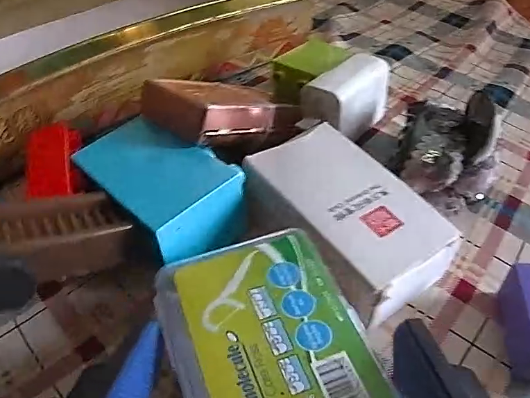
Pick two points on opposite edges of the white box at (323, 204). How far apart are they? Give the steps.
Actual size ≈ 8.0 cm
Edges: (258, 153), (428, 287)
Size in the image = √((428 - 258)² + (287 - 153)²) = 216 px
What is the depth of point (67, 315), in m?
0.140
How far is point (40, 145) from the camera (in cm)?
16.5
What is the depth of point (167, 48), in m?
0.215
